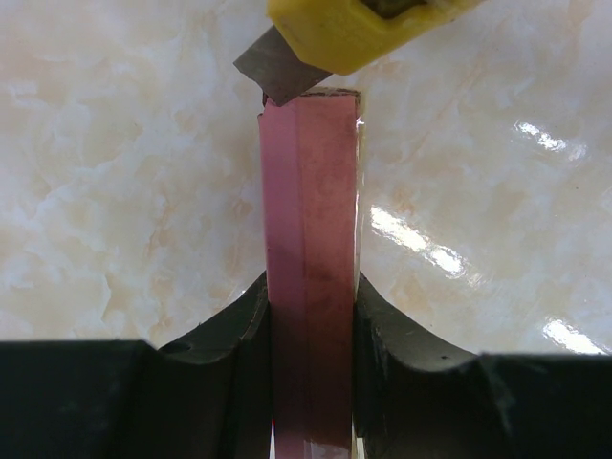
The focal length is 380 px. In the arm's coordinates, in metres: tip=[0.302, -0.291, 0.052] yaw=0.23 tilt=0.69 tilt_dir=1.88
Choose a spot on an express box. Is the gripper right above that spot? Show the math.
Express box: pixel (311, 239)
Where the gripper would land: (313, 278)
Offset right in the picture ≈ 0.003 m
Offset up in the picture ≈ 0.025 m
Picture right, in the arm's axes = (cos(yaw), sin(yaw)) = (cos(0.23), sin(0.23)) = (0.974, 0.228)
Picture up, in the arm's axes = (-sin(yaw), cos(yaw)) = (-0.228, 0.974)
Move = offset right * picture right + offset up * picture up = 0.003 * (0.974, 0.228) + 0.025 * (-0.228, 0.974) = (-0.003, 0.025) m
Target = tip + move = (0.302, -0.291) + (-0.003, 0.025) = (0.299, -0.266) m
Distance to move = sqrt((-0.003)^2 + 0.025^2) = 0.025 m
Lined up (within 0.02 m)? 0.025 >= 0.02, so no
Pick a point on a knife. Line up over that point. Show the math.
Knife: pixel (369, 27)
Where the gripper would land: (313, 278)
Offset right in the picture ≈ 0.015 m
Offset up in the picture ≈ 0.068 m
Picture right, in the arm's axes = (cos(yaw), sin(yaw)) = (cos(0.23), sin(0.23)) = (0.974, 0.228)
Picture up, in the arm's axes = (-sin(yaw), cos(yaw)) = (-0.228, 0.974)
Move = offset right * picture right + offset up * picture up = 0.015 * (0.974, 0.228) + 0.068 * (-0.228, 0.974) = (-0.001, 0.070) m
Target = tip + move = (0.302, -0.291) + (-0.001, 0.070) = (0.301, -0.221) m
Distance to move = sqrt((-0.001)^2 + 0.070^2) = 0.070 m
Already lined up (within 0.02 m)? 0.070 >= 0.02, so no
